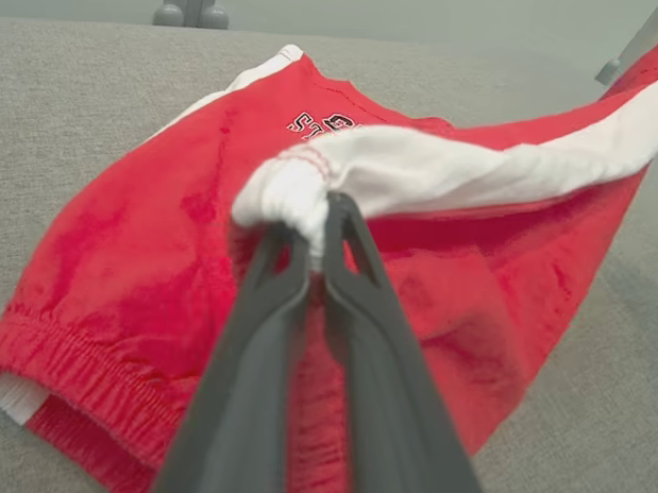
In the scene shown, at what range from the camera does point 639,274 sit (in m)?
0.369

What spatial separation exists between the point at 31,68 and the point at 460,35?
0.826 meters

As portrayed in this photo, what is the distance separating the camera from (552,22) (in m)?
1.022

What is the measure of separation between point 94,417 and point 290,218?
0.361 ft

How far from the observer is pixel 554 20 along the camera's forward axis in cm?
101.9

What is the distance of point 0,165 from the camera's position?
236mm

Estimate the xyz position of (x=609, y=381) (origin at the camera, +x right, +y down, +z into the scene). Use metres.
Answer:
(0.151, 0.072, 0.295)

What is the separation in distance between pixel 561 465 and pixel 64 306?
8.84 inches

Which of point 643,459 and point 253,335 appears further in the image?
point 643,459

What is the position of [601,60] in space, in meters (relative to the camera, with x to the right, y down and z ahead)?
(0.641, -0.439, 1.197)

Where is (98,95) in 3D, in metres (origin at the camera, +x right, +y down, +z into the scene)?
(-0.138, -0.091, 0.295)

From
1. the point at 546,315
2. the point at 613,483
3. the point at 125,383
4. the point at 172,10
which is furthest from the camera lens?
the point at 172,10

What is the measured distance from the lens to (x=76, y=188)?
0.242m

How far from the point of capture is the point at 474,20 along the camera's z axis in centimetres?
93.0

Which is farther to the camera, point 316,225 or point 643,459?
point 643,459

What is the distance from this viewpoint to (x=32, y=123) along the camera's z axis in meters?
0.260

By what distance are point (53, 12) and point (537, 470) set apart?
0.672 metres

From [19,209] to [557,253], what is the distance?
23.0 centimetres

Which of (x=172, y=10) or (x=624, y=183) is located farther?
(x=172, y=10)

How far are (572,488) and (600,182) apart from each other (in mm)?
139

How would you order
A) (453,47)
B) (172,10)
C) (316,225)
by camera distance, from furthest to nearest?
(172,10) → (453,47) → (316,225)

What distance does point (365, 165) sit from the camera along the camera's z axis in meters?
0.106

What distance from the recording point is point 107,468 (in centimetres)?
17.4
